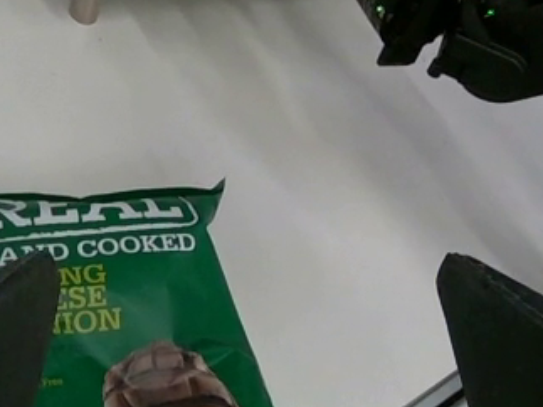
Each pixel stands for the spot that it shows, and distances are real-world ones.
d(the point at (390, 5), the point at (140, 209)): 8.1 in.
nearer to lens (the point at (229, 74) / the point at (390, 5)): The point at (390, 5).
straight-line distance the point at (247, 27) to the point at (229, 74): 3.0 in.
